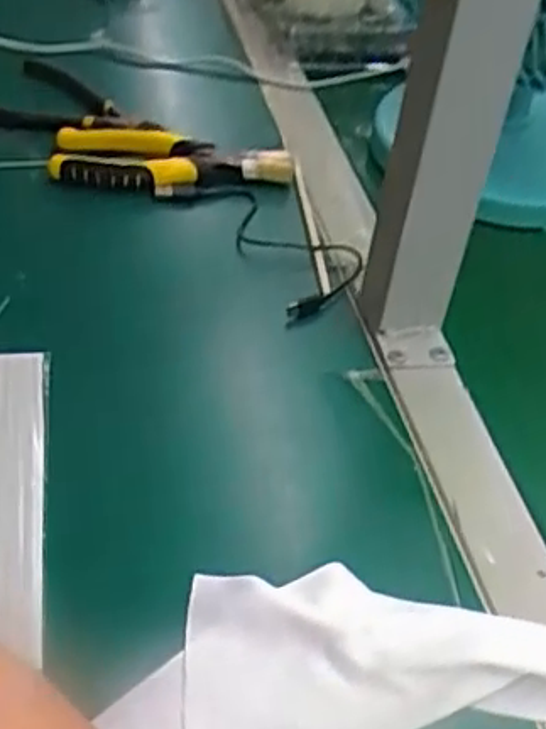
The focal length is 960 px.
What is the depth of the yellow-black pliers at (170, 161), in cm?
67.8
